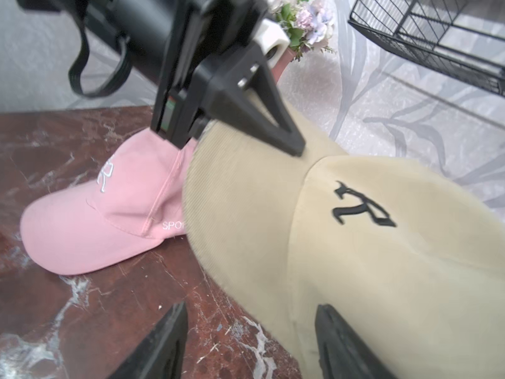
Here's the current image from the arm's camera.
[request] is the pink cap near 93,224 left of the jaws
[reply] Yep.
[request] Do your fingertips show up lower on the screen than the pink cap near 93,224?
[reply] Yep.
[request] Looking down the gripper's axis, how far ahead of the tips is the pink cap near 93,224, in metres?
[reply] 0.173
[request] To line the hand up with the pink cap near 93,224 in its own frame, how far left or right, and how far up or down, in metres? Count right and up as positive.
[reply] (-0.212, -0.078)
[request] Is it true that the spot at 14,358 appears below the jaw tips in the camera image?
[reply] Yep.
